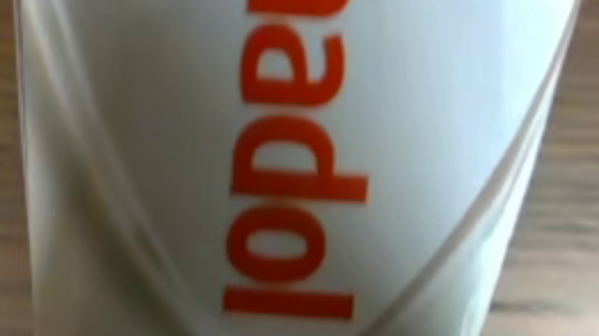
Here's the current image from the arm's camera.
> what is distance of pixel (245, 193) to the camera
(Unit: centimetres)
Looks like 6.9 cm.
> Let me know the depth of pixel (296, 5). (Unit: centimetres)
About 6.6 cm from the camera.
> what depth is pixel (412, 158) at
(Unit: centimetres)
It's 7.1 cm away.
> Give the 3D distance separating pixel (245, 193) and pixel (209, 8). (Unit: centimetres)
~1.7 cm
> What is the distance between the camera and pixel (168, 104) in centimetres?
Looks like 6.7 cm.
